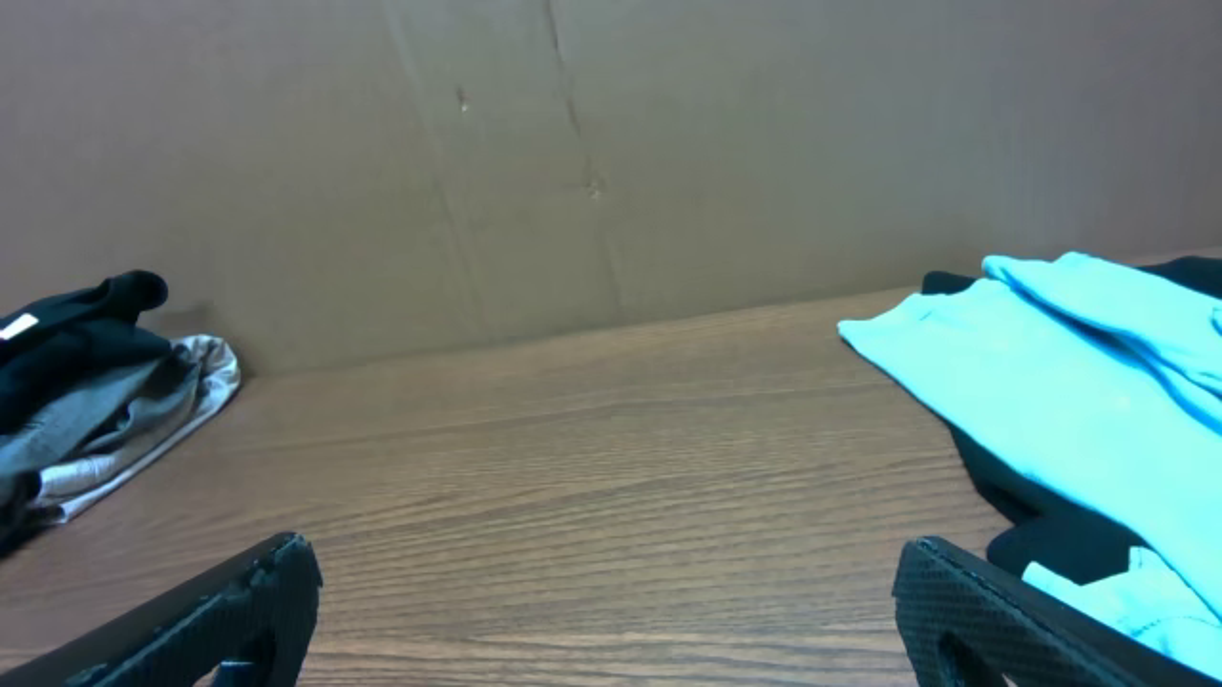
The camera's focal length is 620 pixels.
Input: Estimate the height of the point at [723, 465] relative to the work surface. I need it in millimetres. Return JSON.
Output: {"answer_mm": 0}
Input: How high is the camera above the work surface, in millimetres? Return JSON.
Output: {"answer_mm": 260}
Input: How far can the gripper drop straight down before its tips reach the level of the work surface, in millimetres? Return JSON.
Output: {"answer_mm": 190}
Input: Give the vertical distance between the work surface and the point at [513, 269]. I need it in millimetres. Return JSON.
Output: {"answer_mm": 78}
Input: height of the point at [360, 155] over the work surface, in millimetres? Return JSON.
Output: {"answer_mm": 222}
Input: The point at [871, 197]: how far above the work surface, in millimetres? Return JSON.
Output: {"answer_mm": 88}
